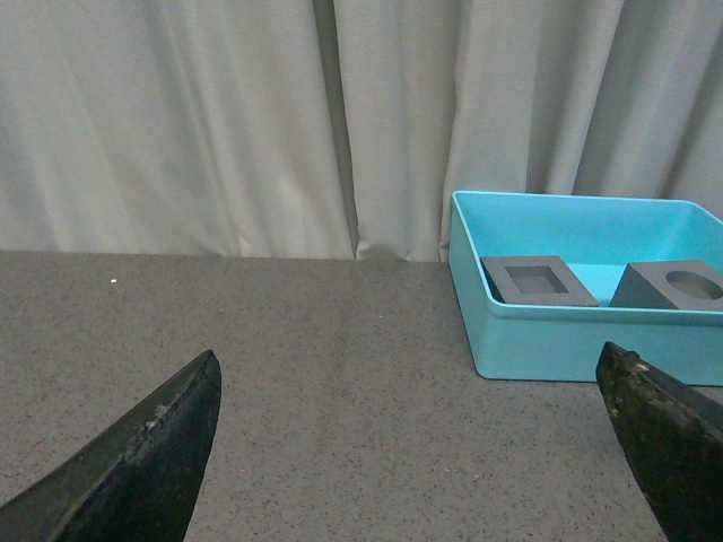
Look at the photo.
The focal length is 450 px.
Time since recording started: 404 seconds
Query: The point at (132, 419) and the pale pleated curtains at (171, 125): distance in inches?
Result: About 21.1 in
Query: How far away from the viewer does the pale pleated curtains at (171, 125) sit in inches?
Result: About 21.0 in
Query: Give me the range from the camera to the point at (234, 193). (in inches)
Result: About 23.1 in
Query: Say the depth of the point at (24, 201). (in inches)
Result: About 23.5 in
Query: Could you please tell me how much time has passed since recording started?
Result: 404 seconds
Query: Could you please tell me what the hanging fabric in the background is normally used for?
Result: Curtains are normally used to block light or give privacy.
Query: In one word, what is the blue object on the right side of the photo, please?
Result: Bin
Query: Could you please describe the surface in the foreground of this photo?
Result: It is a flat, grey-brown surface with a fine speckled texture.
